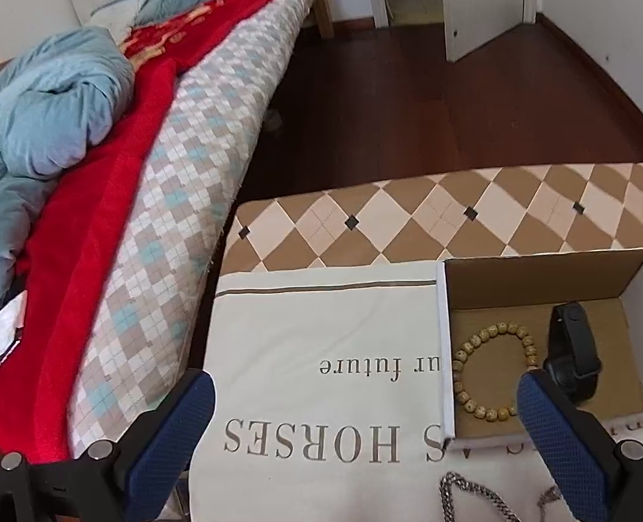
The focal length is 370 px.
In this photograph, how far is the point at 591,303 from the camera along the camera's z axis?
0.840 ft

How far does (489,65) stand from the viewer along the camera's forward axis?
4.301 ft

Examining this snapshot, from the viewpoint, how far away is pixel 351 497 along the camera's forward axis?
0.750ft

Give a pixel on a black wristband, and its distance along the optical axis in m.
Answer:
(571,355), 0.202 m

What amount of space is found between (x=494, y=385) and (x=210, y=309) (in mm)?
348

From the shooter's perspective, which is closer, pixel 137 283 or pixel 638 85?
pixel 137 283

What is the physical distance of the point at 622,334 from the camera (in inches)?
9.08

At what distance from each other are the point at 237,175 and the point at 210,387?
483 millimetres

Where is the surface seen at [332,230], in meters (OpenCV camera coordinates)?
(0.011, -0.030, 0.375)

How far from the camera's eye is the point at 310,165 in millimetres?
1154

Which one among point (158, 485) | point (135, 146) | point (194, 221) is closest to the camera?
point (158, 485)

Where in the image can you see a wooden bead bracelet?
[491, 372]

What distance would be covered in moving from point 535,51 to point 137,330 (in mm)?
1888

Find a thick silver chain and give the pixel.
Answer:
[476, 516]

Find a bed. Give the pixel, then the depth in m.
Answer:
(91,169), 0.512 m

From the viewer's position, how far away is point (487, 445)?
206 millimetres

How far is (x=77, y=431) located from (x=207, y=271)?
0.25m

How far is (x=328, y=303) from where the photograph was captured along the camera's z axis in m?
0.33

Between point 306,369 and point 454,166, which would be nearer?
point 306,369

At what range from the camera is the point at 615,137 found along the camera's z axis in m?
0.93

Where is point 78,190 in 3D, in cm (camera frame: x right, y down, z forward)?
(-39.2, -11.0, 48.9)
